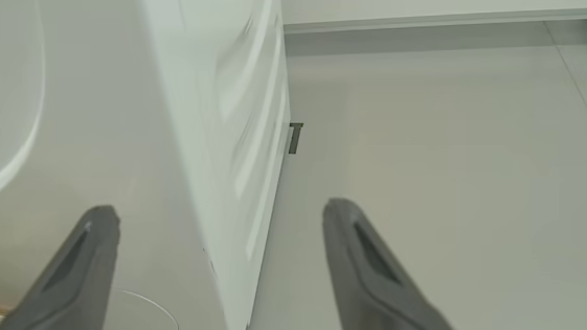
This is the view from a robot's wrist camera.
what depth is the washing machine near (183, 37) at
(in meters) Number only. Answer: 0.331
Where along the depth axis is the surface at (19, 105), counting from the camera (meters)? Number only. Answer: 0.349
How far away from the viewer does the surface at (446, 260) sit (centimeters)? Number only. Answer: 63.9
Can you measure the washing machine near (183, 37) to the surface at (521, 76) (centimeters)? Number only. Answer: 73.3
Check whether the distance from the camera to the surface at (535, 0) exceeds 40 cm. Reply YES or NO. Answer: YES
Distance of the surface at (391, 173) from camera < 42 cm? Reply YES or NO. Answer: NO
